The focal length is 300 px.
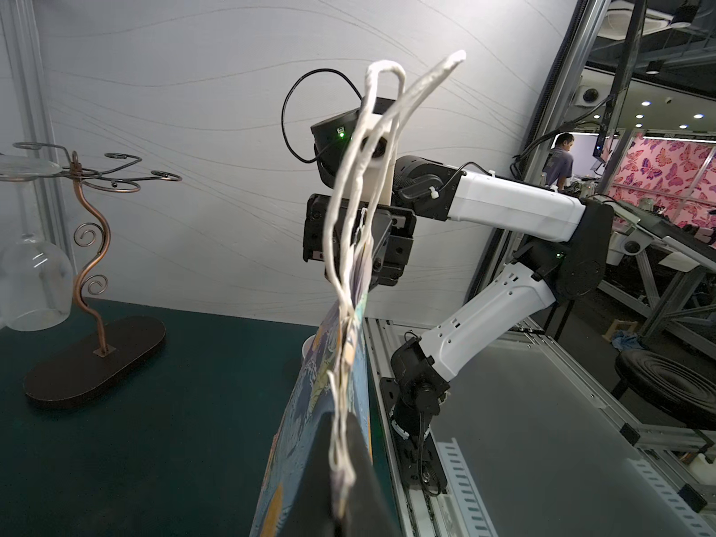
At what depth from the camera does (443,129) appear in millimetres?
647

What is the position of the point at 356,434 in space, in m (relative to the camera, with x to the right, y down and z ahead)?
(-0.001, 0.041, 0.082)

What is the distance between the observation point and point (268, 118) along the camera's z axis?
596mm

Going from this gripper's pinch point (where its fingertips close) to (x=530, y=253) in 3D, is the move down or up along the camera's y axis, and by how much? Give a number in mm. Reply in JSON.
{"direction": "up", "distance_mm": 70}

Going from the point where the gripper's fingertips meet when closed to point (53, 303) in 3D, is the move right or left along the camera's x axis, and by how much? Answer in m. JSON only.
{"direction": "left", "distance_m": 0.361}

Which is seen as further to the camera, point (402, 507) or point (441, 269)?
point (441, 269)

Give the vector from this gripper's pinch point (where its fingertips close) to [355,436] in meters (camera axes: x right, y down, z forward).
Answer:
(0.006, -0.006, -0.015)

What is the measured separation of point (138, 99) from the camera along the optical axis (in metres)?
0.554

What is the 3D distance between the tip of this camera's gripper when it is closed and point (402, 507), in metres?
0.432

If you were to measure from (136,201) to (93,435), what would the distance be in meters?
0.436

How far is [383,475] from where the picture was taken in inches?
18.36

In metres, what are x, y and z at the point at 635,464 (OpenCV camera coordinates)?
(0.505, 0.335, 0.600)

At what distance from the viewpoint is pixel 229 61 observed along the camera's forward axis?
0.549 meters

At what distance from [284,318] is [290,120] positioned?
1.462ft

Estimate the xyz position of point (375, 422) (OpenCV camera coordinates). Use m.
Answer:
(0.029, 0.254, 0.546)

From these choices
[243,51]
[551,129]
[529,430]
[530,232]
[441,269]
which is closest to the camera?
[530,232]

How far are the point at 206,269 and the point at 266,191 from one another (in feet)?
0.765

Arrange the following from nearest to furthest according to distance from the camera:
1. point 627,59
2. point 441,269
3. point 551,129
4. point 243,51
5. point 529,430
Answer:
1. point 627,59
2. point 243,51
3. point 529,430
4. point 551,129
5. point 441,269

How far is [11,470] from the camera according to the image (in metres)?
0.347

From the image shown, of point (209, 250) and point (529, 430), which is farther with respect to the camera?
point (209, 250)

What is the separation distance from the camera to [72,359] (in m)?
0.477

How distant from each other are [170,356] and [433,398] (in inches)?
18.88

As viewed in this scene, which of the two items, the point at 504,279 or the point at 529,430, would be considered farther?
the point at 529,430

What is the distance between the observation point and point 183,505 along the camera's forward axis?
36.6 centimetres

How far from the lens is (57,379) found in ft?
1.446

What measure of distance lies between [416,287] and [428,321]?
11.0 centimetres

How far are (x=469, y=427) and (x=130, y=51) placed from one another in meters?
0.914
